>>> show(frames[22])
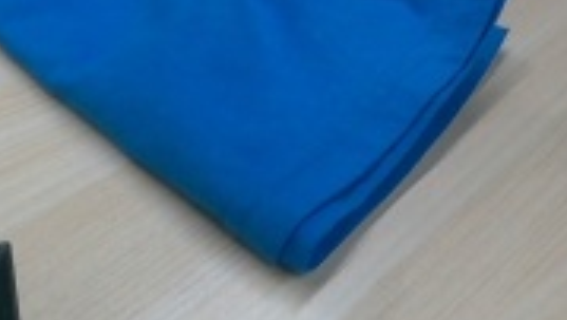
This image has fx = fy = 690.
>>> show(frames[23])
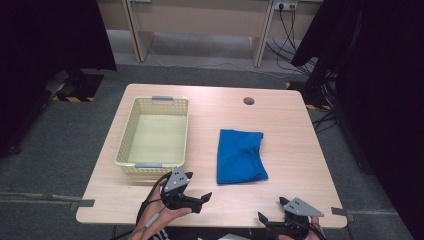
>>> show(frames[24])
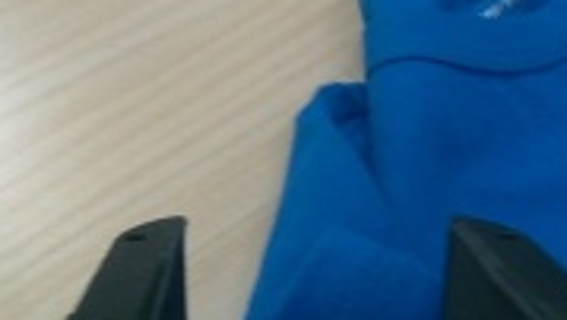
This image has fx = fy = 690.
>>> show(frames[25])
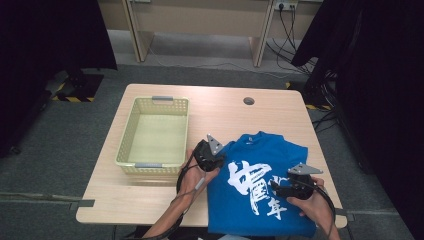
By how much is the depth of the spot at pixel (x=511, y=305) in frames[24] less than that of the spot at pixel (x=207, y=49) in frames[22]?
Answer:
141 mm
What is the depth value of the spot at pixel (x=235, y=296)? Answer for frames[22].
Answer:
180 mm
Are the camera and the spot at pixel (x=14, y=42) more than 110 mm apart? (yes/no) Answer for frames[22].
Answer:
Yes
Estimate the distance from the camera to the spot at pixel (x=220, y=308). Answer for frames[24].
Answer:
166 mm
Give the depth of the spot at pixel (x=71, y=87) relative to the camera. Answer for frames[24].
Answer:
226 mm
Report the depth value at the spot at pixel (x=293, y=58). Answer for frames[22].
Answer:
237 mm
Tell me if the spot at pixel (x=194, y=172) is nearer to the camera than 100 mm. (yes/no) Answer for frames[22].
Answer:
No
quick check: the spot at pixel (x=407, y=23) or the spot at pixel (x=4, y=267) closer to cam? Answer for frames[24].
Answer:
The spot at pixel (x=4, y=267)
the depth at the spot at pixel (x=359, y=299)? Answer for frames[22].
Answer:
186 mm
